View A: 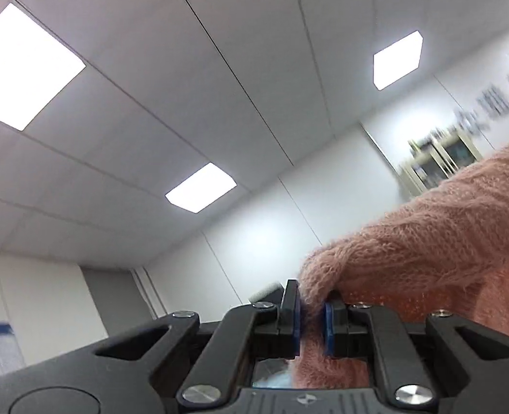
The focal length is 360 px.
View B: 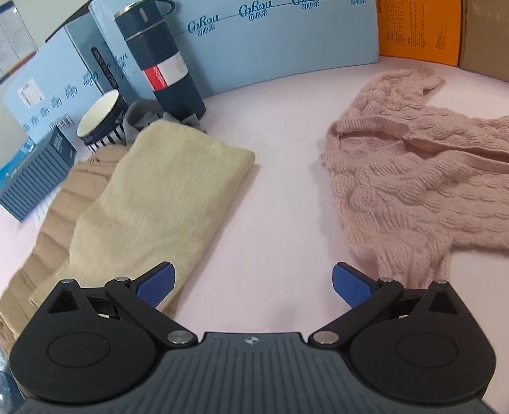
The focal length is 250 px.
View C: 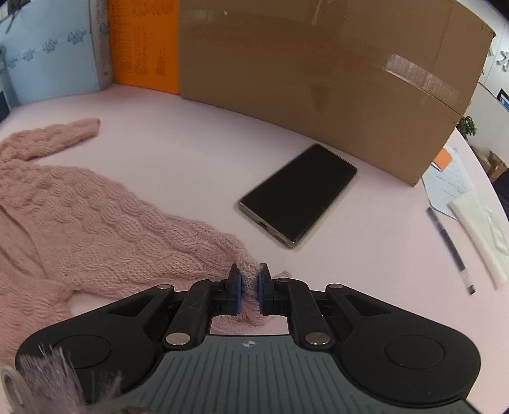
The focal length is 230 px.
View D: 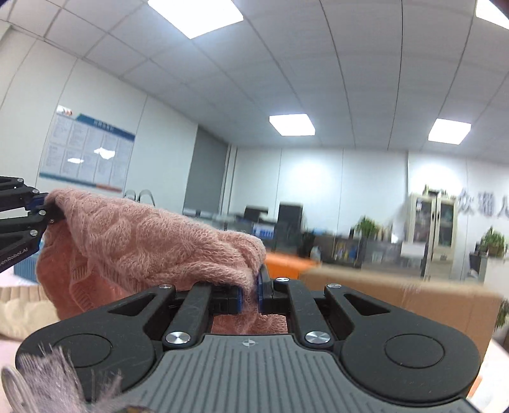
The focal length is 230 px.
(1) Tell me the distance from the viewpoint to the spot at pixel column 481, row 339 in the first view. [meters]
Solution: Roughly 0.07 metres.
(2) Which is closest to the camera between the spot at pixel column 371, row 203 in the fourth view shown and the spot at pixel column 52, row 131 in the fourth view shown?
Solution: The spot at pixel column 52, row 131 in the fourth view shown.
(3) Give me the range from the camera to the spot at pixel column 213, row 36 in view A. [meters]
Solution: Roughly 1.95 metres.
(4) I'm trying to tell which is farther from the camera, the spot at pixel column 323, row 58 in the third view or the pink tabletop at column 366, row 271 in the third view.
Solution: The spot at pixel column 323, row 58 in the third view.
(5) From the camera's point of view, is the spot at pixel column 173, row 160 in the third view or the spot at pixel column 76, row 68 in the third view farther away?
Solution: The spot at pixel column 76, row 68 in the third view.
